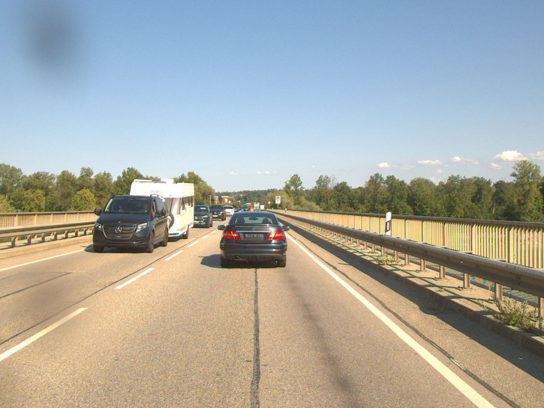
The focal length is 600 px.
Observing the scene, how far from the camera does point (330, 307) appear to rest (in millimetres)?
8723

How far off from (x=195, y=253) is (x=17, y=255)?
17.0 feet

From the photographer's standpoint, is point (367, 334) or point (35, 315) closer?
point (367, 334)

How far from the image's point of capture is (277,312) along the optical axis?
8.44 m

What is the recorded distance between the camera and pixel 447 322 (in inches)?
302

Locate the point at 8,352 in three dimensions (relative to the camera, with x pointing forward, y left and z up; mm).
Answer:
(6086, 2696, -1449)

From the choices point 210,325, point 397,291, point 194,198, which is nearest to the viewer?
point 210,325

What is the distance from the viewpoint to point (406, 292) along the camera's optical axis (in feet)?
33.8

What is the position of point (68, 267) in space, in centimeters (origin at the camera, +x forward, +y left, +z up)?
(1441, 493, -146)

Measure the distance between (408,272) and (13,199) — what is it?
17488 millimetres

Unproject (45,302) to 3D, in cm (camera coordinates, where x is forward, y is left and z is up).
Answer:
(933, 355, -147)

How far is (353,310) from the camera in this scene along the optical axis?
27.7ft

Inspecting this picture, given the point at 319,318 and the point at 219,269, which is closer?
the point at 319,318

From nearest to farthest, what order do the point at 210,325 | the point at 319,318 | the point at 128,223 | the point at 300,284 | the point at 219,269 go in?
the point at 210,325 < the point at 319,318 < the point at 300,284 < the point at 219,269 < the point at 128,223

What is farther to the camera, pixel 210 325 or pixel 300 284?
pixel 300 284

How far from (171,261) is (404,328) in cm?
960

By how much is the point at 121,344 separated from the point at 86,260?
10.3 metres

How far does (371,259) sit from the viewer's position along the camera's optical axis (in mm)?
15312

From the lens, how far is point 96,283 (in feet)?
37.7

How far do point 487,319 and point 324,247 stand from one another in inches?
541

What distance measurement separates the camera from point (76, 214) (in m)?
29.3

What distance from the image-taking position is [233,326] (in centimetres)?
736

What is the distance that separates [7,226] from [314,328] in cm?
1323
